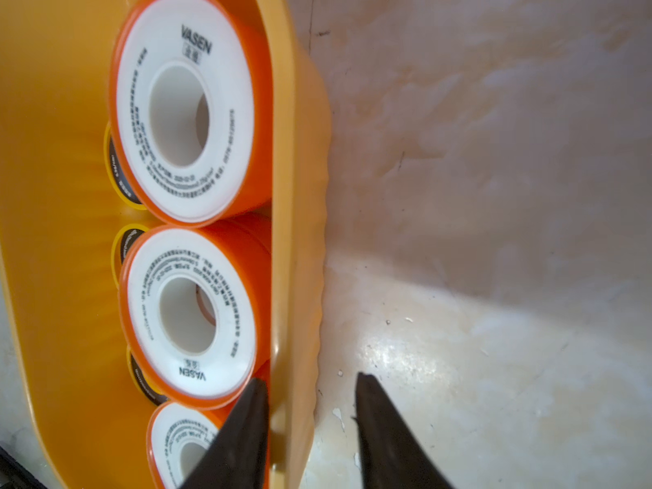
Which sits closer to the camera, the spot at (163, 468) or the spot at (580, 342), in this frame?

the spot at (580, 342)

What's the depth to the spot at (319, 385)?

15.7cm

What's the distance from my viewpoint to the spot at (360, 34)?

11.7cm

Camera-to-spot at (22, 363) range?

14.7cm

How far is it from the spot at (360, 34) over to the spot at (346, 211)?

7.1cm

